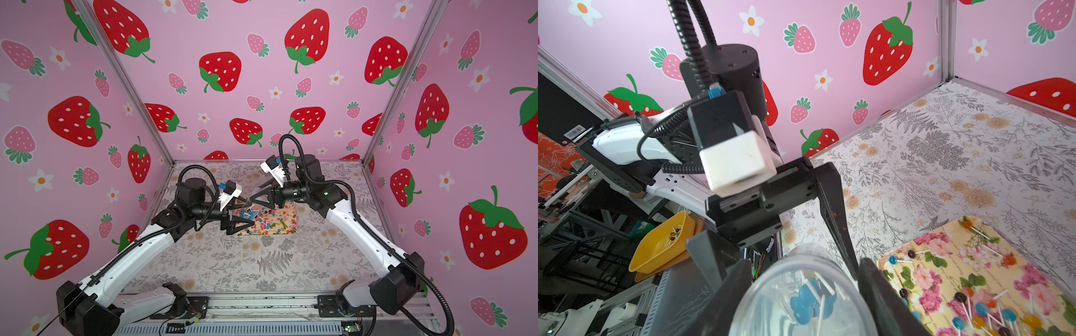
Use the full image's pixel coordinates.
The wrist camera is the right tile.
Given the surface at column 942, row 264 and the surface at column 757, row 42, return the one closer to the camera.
The surface at column 942, row 264
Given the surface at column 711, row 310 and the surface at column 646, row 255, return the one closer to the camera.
The surface at column 711, row 310
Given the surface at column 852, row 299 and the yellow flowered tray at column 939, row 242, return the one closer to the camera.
The surface at column 852, row 299
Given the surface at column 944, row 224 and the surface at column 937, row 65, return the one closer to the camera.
The surface at column 944, row 224
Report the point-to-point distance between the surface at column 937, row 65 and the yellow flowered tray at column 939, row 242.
Approx. 60.6 centimeters
